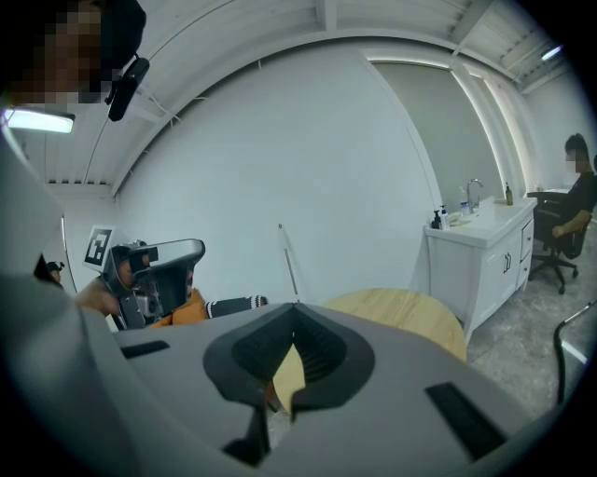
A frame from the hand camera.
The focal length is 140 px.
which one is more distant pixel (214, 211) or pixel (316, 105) Pixel (214, 211)
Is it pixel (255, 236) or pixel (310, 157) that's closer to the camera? Pixel (310, 157)
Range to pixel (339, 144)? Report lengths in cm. 80.9 centimeters
